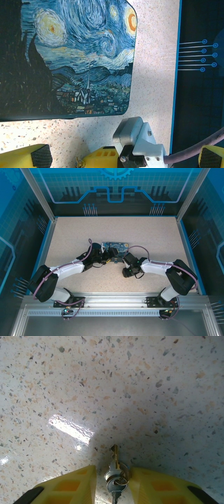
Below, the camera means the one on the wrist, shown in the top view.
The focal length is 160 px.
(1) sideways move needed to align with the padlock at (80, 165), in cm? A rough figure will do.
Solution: 6 left
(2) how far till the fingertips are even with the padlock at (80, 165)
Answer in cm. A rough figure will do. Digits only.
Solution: 9
